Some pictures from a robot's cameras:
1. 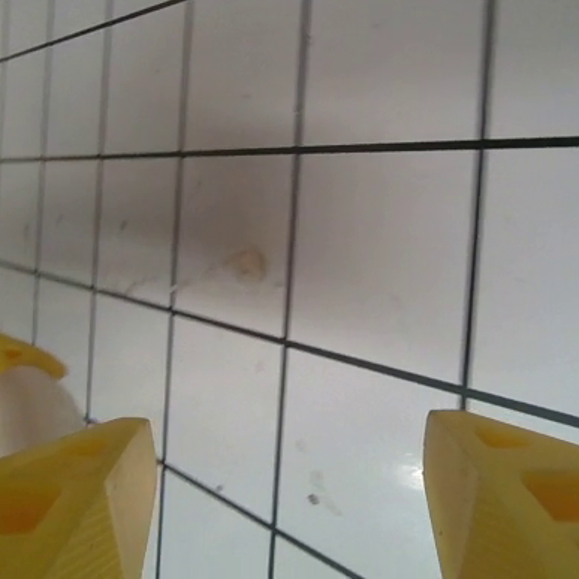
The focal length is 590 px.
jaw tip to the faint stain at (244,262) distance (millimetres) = 237
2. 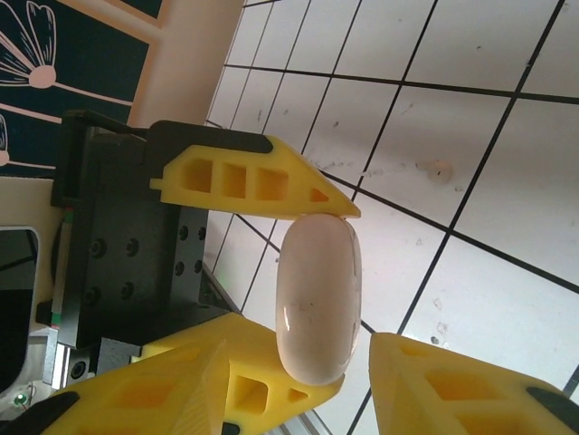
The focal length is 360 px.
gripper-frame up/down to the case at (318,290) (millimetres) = 13 up
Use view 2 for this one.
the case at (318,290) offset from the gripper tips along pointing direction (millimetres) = 10
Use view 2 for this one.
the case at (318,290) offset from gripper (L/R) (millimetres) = 6 right
